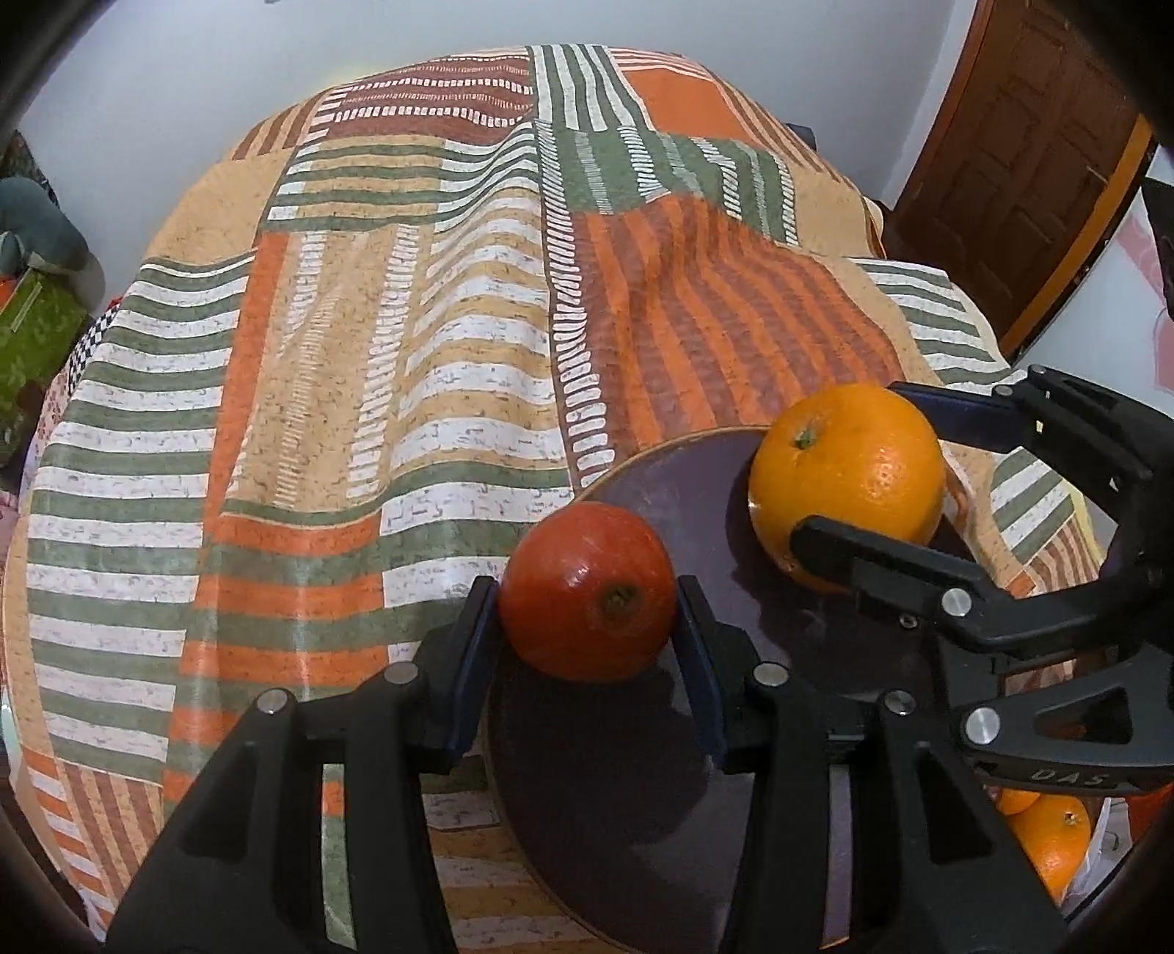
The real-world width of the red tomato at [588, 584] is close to 1.6 inches.
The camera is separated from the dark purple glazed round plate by 4.1 inches.
